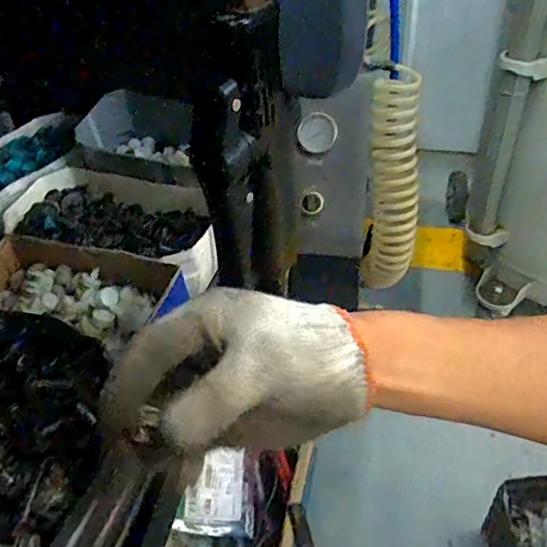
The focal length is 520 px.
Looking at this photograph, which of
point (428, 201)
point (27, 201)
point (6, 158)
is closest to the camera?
point (27, 201)

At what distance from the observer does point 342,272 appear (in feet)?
2.464

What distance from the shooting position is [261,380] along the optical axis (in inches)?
10.32

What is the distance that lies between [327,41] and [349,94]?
7.8 cm

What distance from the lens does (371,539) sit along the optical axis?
78.4cm

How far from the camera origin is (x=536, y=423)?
1.077 feet

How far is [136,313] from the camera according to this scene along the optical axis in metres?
0.440

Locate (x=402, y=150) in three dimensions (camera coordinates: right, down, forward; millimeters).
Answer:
(186, -179, 735)

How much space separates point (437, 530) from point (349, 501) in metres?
0.128

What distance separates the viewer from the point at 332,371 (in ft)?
0.902

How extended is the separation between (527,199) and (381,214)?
0.902ft

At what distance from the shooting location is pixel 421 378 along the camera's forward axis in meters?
0.318

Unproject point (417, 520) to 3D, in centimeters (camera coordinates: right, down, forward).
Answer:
(21.0, 35.5, 79.8)

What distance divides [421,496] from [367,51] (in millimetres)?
652

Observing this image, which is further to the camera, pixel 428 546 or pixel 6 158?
pixel 428 546

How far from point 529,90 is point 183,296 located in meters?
0.586

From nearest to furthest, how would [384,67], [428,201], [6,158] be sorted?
[6,158] < [384,67] < [428,201]

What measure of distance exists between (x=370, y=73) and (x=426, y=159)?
532mm

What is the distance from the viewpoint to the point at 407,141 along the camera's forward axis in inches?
28.64

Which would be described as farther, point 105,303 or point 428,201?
point 428,201

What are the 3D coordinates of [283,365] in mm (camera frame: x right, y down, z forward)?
(5, 45, 265)

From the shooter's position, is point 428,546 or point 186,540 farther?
point 428,546

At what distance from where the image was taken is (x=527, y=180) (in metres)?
0.839
